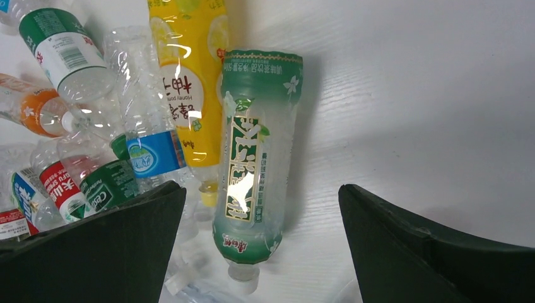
Query: Does the orange bottle at (32,104) lie closer than 70 cm to the tips of the claw? Format: JSON
Result: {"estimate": true}
Query: Straight-line distance, gripper fingertips to the yellow bottle at (188,21), in centimeters? Format: JSON
Result: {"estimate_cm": 14.4}
